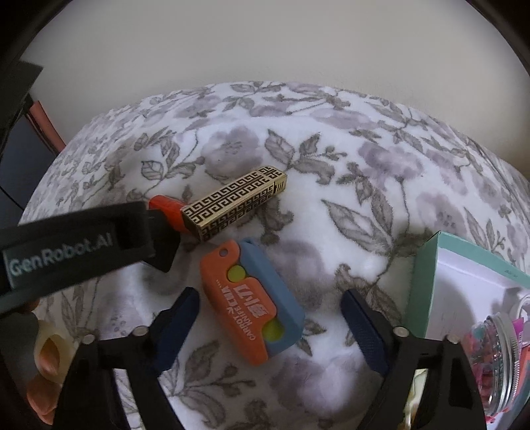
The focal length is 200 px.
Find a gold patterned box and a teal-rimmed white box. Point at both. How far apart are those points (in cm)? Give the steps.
Gold patterned box: pixel (235, 203), depth ≈ 12.3 cm
Teal-rimmed white box: pixel (427, 281), depth ≈ 8.8 cm
Offset across the image ≈ 12.0 cm
Depth offset = 12.3 - 8.8 = 3.5 cm
Straight-line distance = sqrt(offset across the image^2 + depth offset^2) = sqrt(12.0^2 + 3.5^2) = 12.5 cm
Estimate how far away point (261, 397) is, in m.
0.093
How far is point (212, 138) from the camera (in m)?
0.199
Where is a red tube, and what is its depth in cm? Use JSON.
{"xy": [167, 208], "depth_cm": 13.5}
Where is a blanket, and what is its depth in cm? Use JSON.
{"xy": [364, 185], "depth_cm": 15.1}
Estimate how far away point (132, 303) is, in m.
0.127
